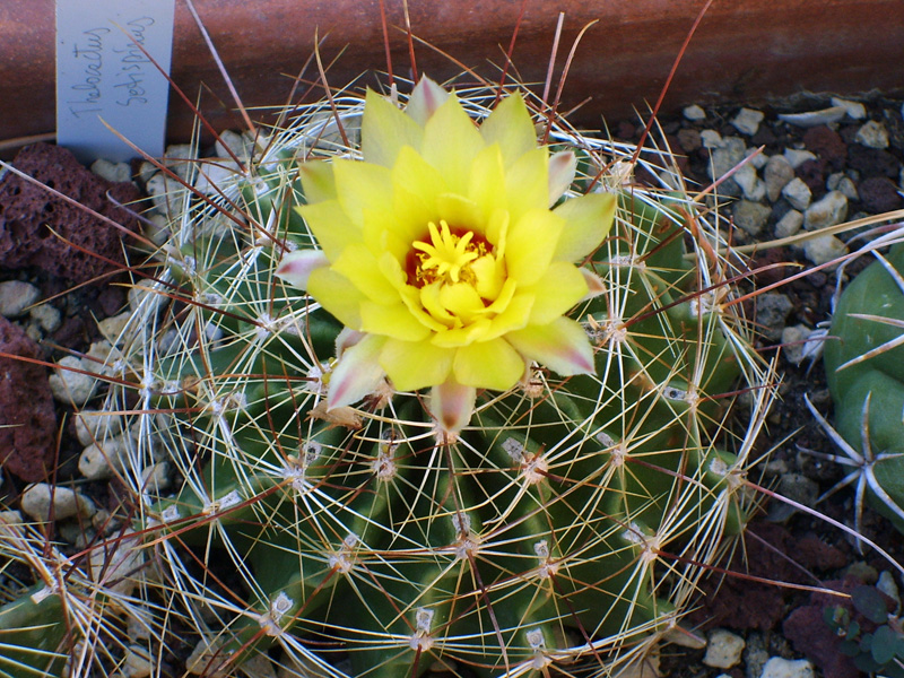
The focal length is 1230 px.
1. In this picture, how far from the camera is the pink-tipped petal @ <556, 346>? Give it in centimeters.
~17.6 cm.
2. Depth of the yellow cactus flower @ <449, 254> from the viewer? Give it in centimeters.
~18.1 cm.
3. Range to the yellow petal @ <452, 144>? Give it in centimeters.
~18.0 cm.
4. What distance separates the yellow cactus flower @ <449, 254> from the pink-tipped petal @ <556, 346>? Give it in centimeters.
~2.1 cm.
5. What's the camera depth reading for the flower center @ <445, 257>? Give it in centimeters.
~18.2 cm.
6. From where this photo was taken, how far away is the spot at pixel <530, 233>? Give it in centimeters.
~17.1 cm.
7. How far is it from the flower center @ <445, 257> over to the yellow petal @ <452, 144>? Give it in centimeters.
~1.6 cm.
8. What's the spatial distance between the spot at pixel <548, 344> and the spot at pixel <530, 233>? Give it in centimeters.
~1.7 cm.
